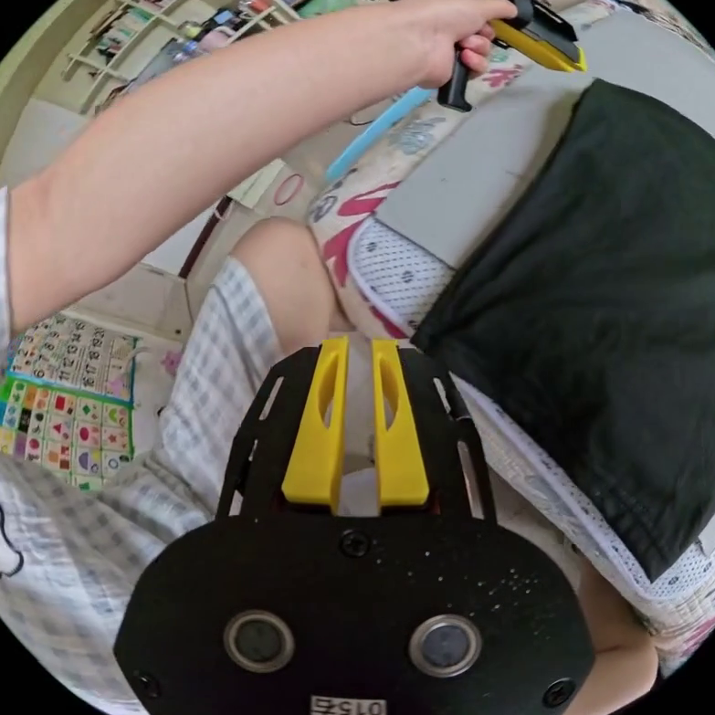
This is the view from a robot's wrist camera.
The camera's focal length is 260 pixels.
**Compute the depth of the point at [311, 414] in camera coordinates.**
Looks like 3.2 inches.

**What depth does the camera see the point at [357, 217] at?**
10.8 inches.

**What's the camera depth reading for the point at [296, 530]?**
1.9 inches from the camera.

